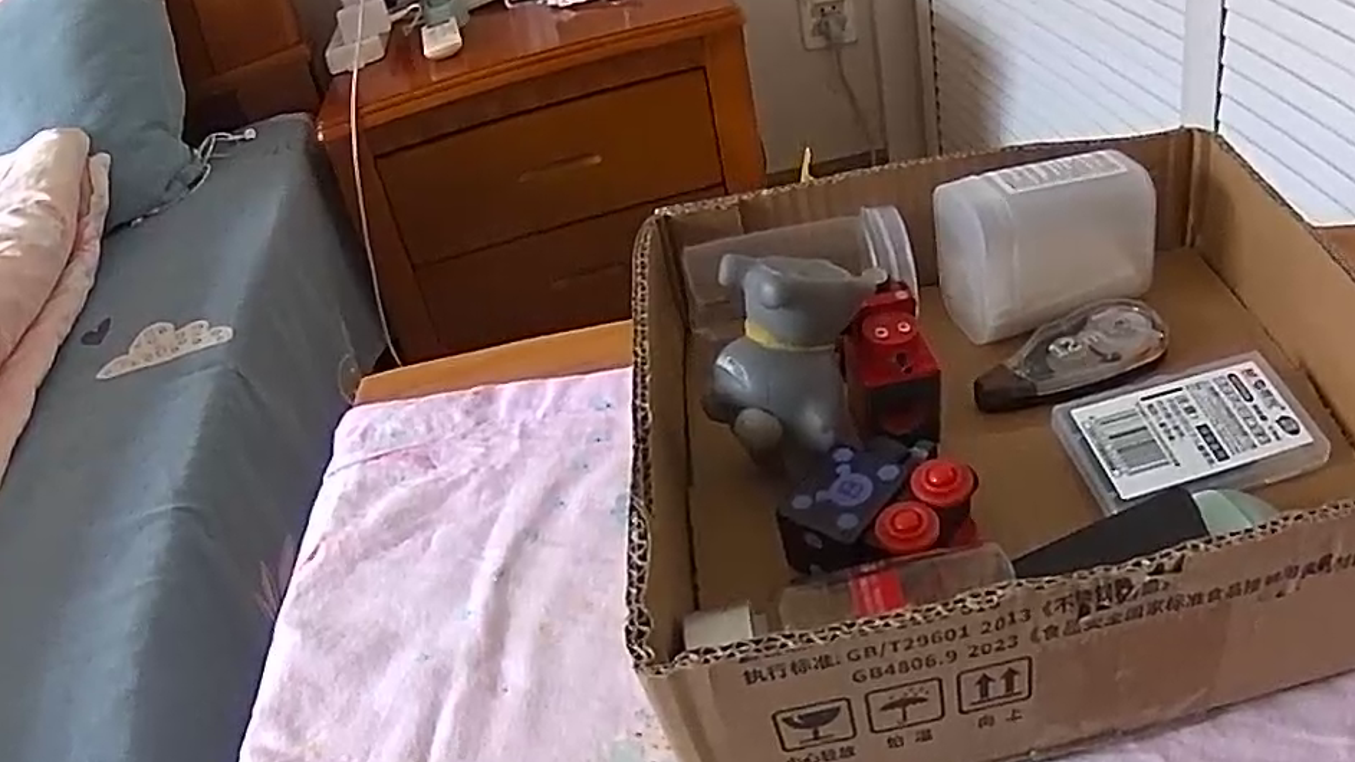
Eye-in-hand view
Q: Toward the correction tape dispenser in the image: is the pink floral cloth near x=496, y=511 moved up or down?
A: up
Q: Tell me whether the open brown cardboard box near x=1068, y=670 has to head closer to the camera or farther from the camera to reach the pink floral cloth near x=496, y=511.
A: farther
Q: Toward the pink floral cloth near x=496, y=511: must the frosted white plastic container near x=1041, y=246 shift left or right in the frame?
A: left
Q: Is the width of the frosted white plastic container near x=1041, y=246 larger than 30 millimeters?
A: yes
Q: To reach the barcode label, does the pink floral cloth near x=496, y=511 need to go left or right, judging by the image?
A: right
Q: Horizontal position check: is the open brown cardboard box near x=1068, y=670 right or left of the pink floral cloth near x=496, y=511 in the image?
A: right
